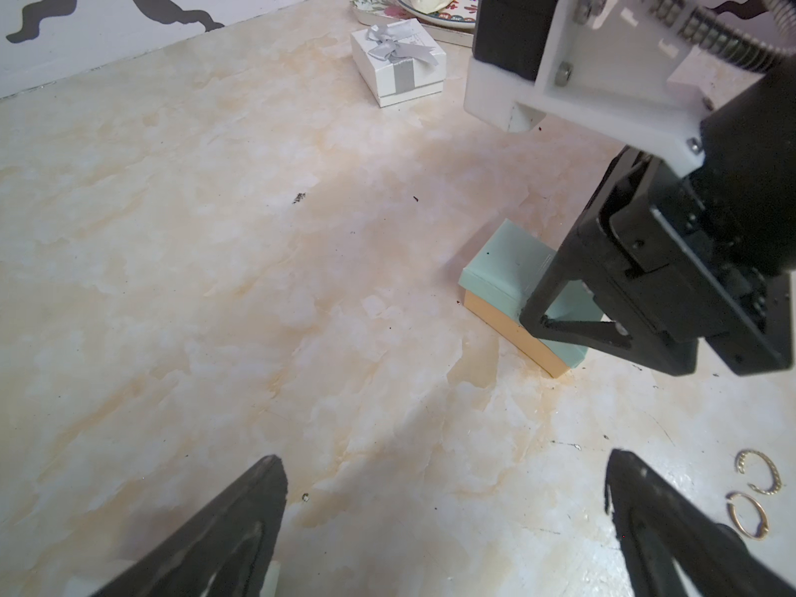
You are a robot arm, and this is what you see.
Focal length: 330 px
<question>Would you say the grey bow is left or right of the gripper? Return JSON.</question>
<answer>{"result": "left"}</answer>
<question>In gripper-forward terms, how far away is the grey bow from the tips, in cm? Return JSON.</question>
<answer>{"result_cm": 32.4}</answer>
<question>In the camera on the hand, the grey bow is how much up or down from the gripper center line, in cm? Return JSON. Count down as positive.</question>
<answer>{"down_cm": -13.1}</answer>
